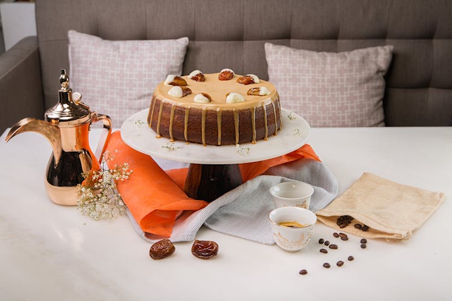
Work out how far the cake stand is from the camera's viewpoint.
1.28 metres.

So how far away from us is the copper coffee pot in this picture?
1.32 metres.

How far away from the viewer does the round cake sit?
1.33 metres.

